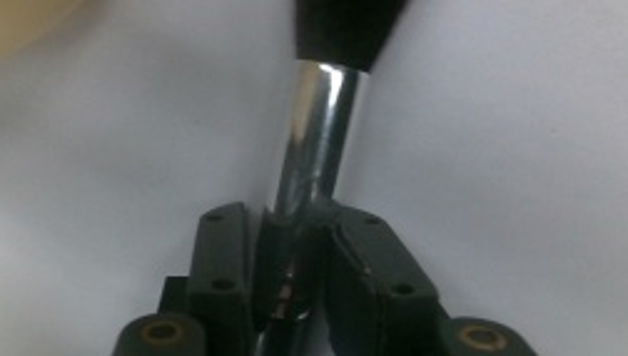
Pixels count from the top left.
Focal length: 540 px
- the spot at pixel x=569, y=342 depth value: 0.115 metres
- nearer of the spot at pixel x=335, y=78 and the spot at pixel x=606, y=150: the spot at pixel x=335, y=78
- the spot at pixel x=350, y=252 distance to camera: 0.080 metres
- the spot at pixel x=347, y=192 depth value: 0.108 metres
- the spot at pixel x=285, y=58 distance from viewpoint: 0.104 metres
